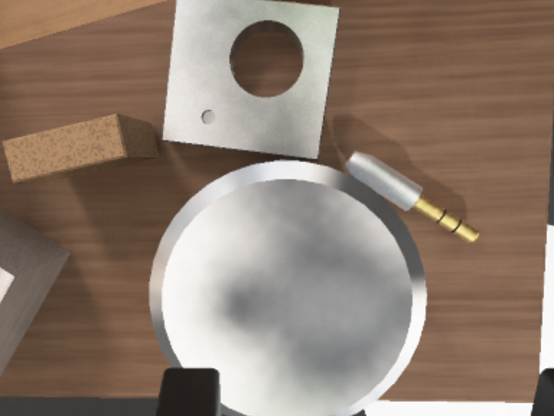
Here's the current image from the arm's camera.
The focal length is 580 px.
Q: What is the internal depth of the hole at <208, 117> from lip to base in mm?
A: 5
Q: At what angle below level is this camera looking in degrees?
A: 85
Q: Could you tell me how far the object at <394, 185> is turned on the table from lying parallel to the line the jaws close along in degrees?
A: 32
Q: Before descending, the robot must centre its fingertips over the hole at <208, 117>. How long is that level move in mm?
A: 76
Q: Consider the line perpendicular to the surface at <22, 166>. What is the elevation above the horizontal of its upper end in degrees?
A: 90
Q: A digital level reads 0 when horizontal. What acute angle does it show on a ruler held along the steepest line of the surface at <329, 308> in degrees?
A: 0
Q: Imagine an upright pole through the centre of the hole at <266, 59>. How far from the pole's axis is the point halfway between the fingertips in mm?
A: 85
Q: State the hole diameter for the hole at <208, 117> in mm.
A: 6
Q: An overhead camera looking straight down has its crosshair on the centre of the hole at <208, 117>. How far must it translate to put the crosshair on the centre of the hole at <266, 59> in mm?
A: 32
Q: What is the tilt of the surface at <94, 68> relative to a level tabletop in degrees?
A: 0
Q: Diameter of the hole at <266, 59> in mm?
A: 29
